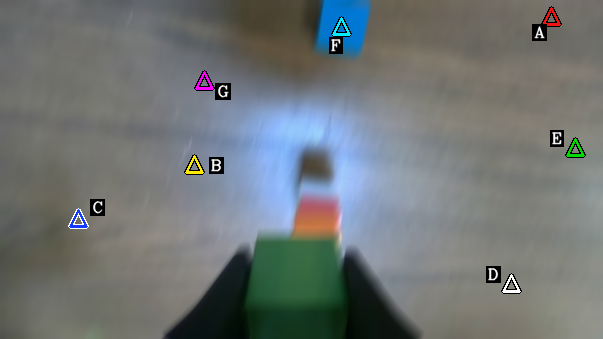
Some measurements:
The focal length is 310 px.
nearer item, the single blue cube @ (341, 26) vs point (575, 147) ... single blue cube @ (341, 26)
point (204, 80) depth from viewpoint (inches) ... 8.2
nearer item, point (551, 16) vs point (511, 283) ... point (551, 16)
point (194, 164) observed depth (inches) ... 9.1
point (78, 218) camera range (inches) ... 9.8
